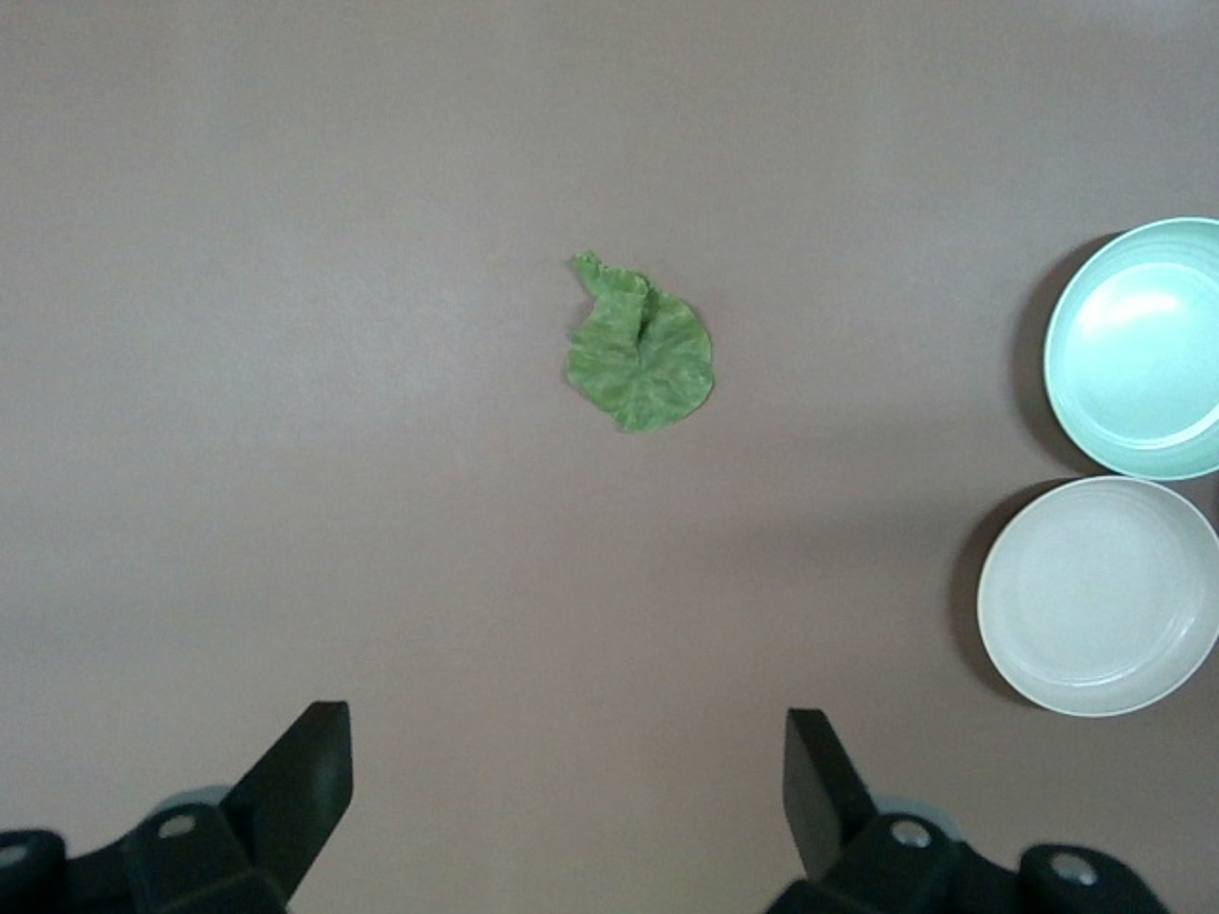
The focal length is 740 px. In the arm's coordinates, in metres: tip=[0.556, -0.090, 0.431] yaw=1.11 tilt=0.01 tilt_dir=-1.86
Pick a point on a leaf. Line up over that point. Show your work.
Leaf: pixel (640, 351)
Spot straight below the gripper: (609, 493)
Error right in the picture ≈ 0.027 m
Error up in the picture ≈ 0.113 m
Picture right, in the arm's axes = (cos(yaw), sin(yaw)) = (cos(1.11), sin(1.11)) = (0.445, 0.896)
Picture up, in the arm's axes = (-sin(yaw), cos(yaw)) = (-0.896, 0.445)
Move = error right × picture right + error up × picture up = 0.027 × (0.445, 0.896) + 0.113 × (-0.896, 0.445) = (-0.089, 0.074) m
Goal = tip + move = (0.556, -0.090) + (-0.089, 0.074) = (0.467, -0.016) m
Distance to move = √((-0.089)² + 0.074²) = 0.116 m
Lined up already (within 0.02 m)? 0.116 ≥ 0.02, so no
